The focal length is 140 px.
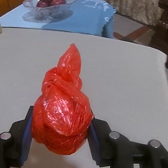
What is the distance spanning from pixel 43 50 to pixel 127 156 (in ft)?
1.388

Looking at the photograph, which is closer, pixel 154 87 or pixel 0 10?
pixel 154 87

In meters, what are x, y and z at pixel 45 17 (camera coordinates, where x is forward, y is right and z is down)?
(0.583, -0.170, -0.307)

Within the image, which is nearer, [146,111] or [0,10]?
[146,111]

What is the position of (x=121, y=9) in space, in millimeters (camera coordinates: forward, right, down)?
(2009, 648, -1173)

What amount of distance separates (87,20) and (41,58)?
0.340 metres

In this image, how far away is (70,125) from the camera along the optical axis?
0.287ft

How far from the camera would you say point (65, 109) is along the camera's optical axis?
0.296 feet

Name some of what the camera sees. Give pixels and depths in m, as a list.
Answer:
- knotted red plastic bag (63,118): 0.088 m

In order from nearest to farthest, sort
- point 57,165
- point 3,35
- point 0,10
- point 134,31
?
point 57,165 < point 3,35 < point 0,10 < point 134,31

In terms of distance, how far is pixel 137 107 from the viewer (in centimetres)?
30.5

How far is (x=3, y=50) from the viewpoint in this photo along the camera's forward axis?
1.405ft

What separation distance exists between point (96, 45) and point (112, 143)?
41.8 cm

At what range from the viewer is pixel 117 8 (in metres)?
2.035

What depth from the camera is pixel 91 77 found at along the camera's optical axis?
0.362 m

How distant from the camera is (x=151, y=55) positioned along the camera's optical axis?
0.448 meters

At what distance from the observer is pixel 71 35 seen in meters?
0.501

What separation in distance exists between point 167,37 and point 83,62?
3.454 feet
